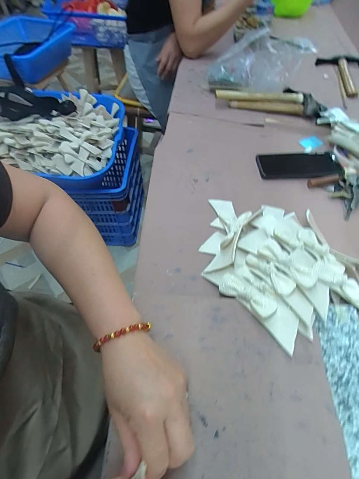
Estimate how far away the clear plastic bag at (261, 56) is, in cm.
68.8
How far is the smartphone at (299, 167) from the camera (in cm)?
54.5
